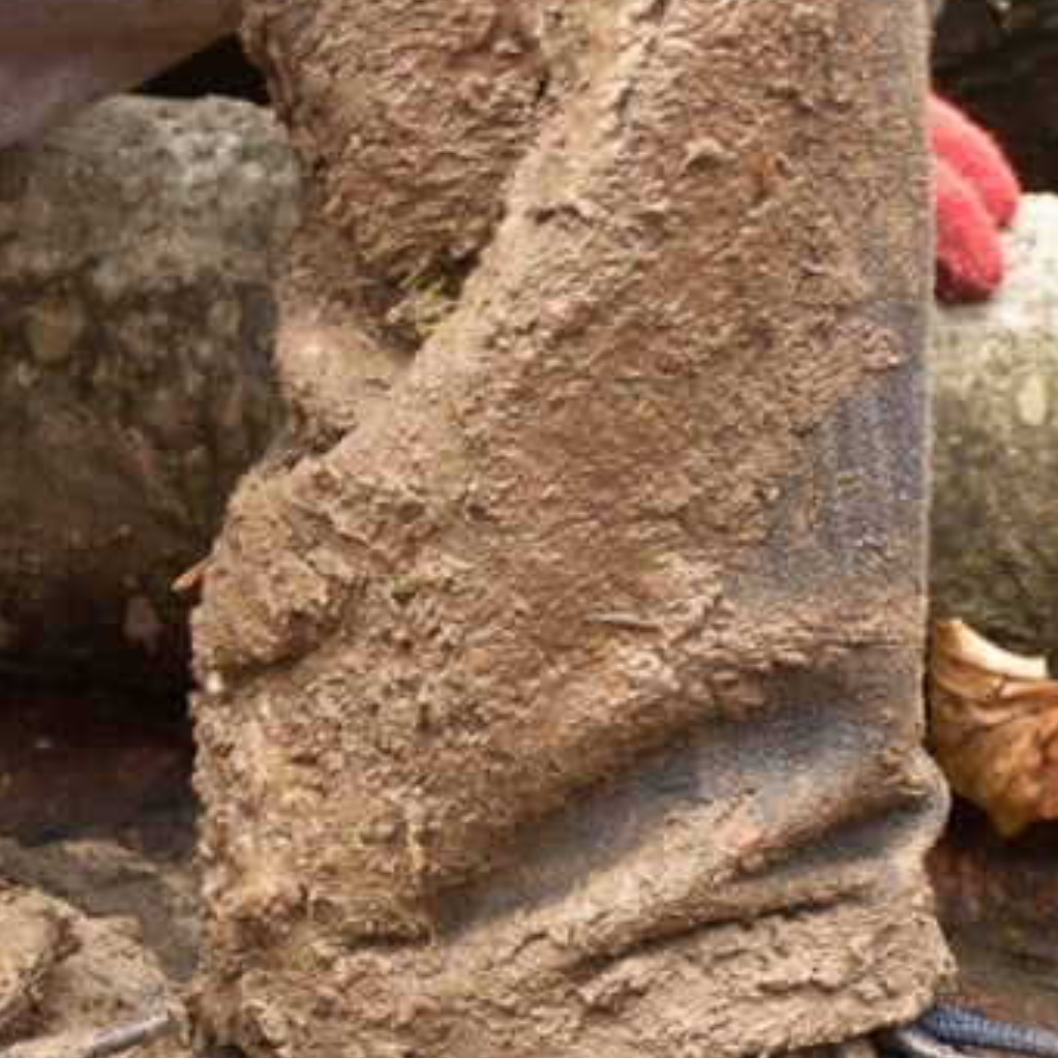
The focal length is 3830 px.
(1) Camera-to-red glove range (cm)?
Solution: ~118.1 centimeters
